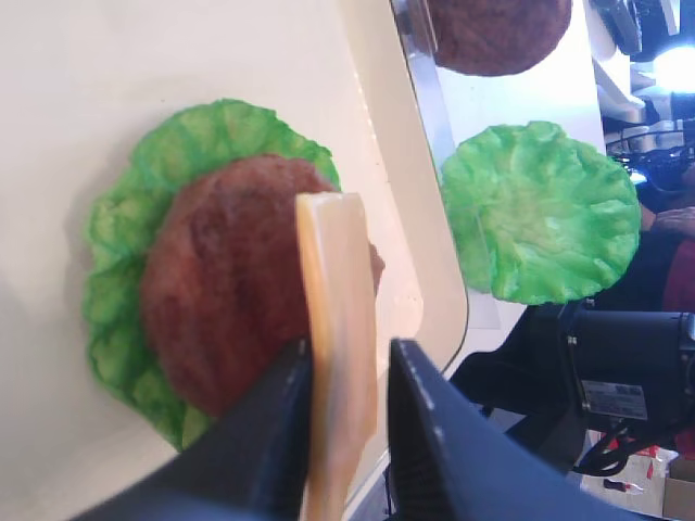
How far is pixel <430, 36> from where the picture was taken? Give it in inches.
11.4
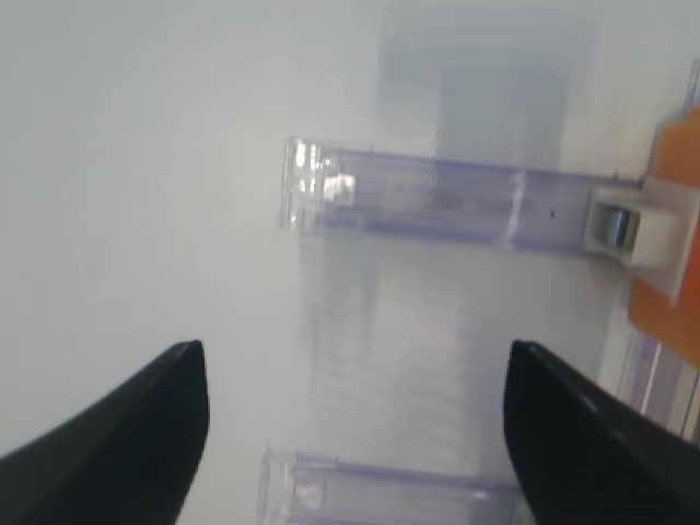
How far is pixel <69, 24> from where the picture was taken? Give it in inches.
9.3
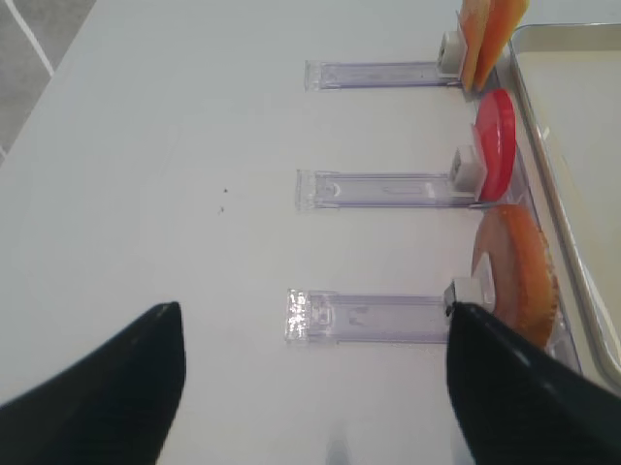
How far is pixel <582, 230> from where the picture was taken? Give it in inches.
14.1
